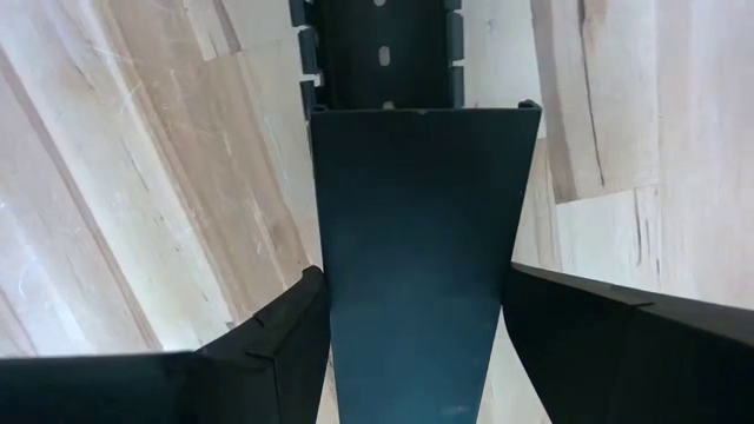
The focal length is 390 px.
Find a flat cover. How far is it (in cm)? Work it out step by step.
Location: (415, 236)
Opposite edges: (326, 268), (511, 264)
Apparent span = sqrt((511 - 326)**2 + (268 - 264)**2) = 185 px
Physical span ~ 4.9 cm
Depth = focal length * physical span / apparent span = 390 * 4.9 / 185 = 10.3 cm
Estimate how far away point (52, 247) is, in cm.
20.3
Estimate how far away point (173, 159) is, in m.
0.180
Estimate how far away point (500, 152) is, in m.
0.087
